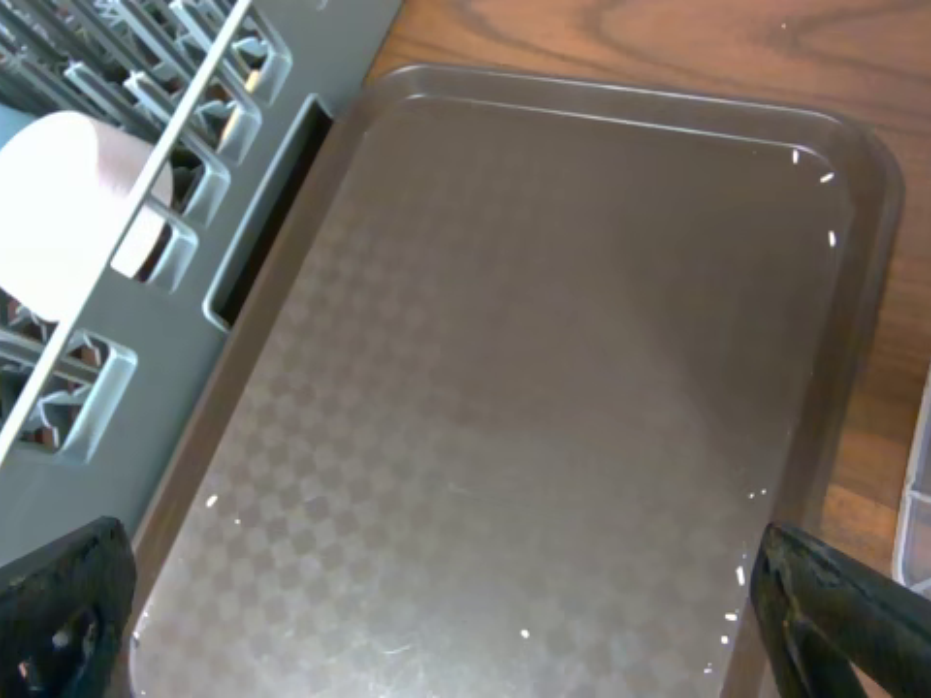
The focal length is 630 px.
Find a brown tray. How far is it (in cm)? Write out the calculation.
Pixel: (571, 278)
Opposite edges: (217, 370), (834, 445)
Span in pixels = √((834 − 217)² + (445 − 370)²) = 622 px
Physical span ≈ 31.0 cm
Distance from the camera = focal length × physical span / span in pixels = 630 × 31.0 / 622 = 31.4 cm
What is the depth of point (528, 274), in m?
0.330
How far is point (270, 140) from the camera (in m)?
0.360
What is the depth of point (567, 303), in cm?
31.9
